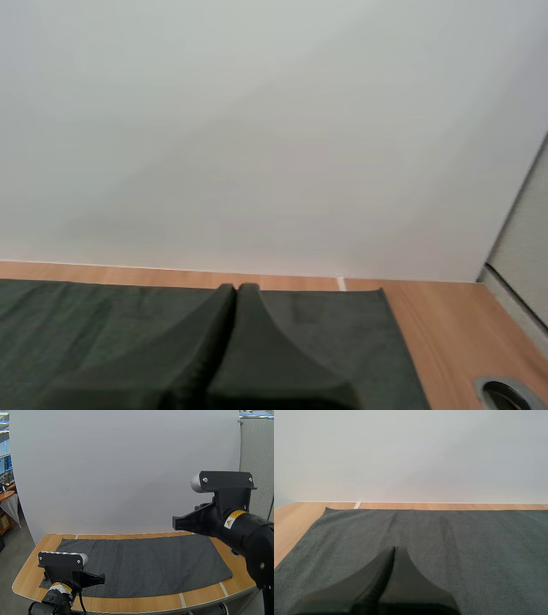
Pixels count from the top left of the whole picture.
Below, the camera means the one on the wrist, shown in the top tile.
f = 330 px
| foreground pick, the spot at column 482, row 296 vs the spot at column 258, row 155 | the spot at column 258, row 155 |
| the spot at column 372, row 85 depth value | 43.6 centimetres |
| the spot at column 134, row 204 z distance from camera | 49.6 centimetres |
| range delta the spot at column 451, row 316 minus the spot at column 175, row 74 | 14.3 centimetres |
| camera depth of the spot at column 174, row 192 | 49.1 centimetres |
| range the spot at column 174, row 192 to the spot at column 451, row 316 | 49.0 centimetres |
